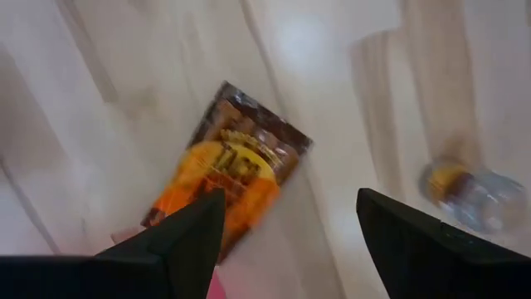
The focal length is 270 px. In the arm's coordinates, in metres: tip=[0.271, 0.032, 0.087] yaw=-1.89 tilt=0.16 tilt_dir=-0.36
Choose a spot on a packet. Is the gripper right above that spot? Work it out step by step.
Packet: pixel (246, 149)
Spot straight below the gripper: (280, 153)
Gap right in the picture ≈ -0.026 m
Gap up in the picture ≈ 0.003 m
Picture right, in the arm's axes = (cos(yaw), sin(yaw)) = (cos(-1.89), sin(-1.89)) = (-0.314, -0.949)
Picture up, in the arm's axes = (-sin(yaw), cos(yaw)) = (0.949, -0.314)
Move = gap right × picture right + gap up × picture up = -0.026 × (-0.314, -0.949) + 0.003 × (0.949, -0.314) = (0.011, 0.024) m
Goal = tip + move = (0.271, 0.032) + (0.011, 0.024) = (0.282, 0.056) m
Length of the move = √(0.011² + 0.024²) = 0.026 m
Lined up (within 0.02 m)? 0.026 ≥ 0.02, so no
